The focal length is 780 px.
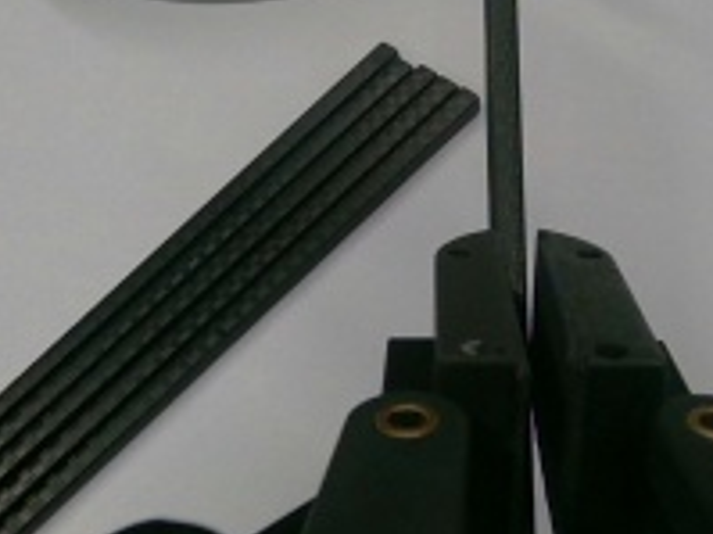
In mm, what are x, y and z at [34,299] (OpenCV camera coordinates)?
(-73, 7, 187)

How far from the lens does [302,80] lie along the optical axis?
20.7 centimetres

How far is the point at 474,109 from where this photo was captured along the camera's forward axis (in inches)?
7.50

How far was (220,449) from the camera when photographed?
164 millimetres

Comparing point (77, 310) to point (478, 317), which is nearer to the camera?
point (478, 317)

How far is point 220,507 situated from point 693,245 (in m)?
0.115

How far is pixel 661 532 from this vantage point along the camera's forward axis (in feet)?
0.228

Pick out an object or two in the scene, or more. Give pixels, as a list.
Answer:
- single chopstick (503, 59)

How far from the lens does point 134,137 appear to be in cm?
20.6

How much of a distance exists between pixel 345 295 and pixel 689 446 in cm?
11.6

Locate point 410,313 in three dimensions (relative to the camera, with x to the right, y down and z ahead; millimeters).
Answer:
(12, 10, 171)

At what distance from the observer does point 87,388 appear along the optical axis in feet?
0.558

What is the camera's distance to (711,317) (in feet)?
0.527

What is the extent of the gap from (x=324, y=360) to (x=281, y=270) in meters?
0.023

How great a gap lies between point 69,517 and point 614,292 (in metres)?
0.124

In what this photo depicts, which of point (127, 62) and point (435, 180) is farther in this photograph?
point (127, 62)

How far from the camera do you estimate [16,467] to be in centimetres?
16.5
